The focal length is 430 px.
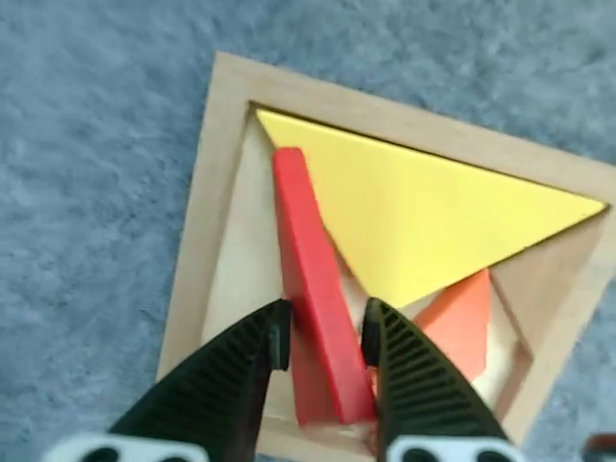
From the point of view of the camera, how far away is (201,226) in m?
0.122

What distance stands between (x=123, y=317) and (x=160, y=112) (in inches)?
2.62

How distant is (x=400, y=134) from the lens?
0.367ft

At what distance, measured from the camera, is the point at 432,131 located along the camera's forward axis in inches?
4.39

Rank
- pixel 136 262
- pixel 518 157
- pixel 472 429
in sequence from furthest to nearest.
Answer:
pixel 136 262 > pixel 518 157 > pixel 472 429

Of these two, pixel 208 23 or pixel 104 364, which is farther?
pixel 104 364

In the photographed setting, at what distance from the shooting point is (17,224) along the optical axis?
133mm

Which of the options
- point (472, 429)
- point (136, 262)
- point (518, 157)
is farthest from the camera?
point (136, 262)

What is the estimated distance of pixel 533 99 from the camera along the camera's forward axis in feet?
0.376

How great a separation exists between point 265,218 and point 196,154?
27 millimetres

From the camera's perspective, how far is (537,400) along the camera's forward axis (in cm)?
13.3

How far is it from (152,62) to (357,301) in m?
0.089

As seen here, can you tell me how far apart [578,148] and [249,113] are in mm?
89

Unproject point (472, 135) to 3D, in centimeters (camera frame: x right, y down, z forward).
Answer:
(3.9, -2.5, 11.1)

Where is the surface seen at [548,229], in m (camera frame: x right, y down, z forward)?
(0.061, -0.001, 0.117)

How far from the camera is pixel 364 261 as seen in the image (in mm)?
122

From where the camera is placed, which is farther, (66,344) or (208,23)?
(66,344)

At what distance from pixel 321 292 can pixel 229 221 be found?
39 millimetres

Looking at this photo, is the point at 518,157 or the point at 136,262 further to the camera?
the point at 136,262

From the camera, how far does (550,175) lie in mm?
113

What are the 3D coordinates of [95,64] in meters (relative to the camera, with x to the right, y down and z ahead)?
(-0.060, -0.045, 0.118)

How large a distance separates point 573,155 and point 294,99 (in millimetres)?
73

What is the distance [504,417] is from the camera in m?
0.137
